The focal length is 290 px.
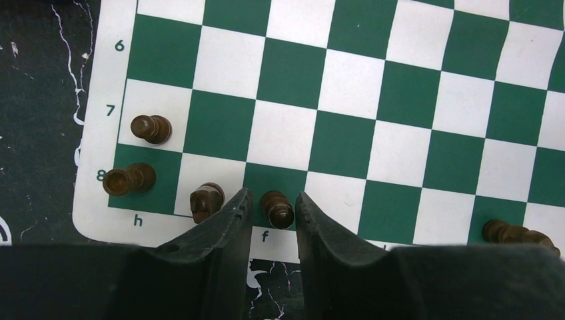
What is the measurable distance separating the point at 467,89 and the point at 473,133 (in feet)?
0.09

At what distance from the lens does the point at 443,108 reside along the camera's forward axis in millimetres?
179

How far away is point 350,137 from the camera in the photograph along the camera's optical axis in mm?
174

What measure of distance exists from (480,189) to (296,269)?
129 mm

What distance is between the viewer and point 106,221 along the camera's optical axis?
16.4 centimetres

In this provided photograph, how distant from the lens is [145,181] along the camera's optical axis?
6.11 inches

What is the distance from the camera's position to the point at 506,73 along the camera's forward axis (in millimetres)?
181

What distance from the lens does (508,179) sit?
0.607 ft

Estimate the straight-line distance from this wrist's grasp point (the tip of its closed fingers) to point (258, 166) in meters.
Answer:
0.03

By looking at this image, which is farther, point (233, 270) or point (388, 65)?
point (388, 65)

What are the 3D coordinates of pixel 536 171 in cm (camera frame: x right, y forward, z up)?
(17.0, 18.6, -0.5)

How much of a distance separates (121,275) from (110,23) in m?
0.17

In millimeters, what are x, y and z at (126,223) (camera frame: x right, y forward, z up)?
(-87, 165, -35)

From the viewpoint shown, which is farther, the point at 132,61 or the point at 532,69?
the point at 532,69

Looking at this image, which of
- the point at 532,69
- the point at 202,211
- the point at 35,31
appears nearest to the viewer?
the point at 202,211

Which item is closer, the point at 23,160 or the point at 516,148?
the point at 23,160

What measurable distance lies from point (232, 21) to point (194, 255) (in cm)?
14.1

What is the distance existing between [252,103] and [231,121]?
0.052ft

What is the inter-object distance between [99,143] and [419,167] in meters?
0.19

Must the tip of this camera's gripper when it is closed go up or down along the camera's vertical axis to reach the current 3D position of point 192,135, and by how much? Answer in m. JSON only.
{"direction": "up", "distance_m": 0.034}

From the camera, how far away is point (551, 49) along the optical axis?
7.21 inches

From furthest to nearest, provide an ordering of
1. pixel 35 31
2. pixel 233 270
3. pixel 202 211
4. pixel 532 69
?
pixel 532 69 > pixel 35 31 > pixel 202 211 > pixel 233 270

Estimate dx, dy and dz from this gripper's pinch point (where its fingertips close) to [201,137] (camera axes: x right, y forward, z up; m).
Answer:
(-0.041, 0.017, 0.033)

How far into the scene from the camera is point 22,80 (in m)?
0.16

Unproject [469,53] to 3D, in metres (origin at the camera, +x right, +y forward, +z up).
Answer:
(0.120, 0.178, 0.068)

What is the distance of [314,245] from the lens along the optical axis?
0.08 metres

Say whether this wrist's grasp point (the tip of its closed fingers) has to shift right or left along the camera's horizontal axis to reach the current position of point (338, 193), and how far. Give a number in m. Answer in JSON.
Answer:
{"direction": "right", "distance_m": 0.040}
